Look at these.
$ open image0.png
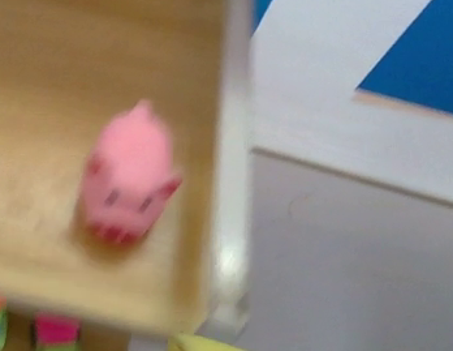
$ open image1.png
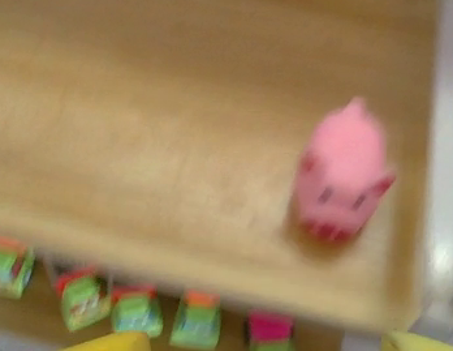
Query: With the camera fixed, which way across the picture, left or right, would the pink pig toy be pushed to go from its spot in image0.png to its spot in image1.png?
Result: Right.
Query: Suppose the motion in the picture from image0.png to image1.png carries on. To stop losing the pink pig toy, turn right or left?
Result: Right.
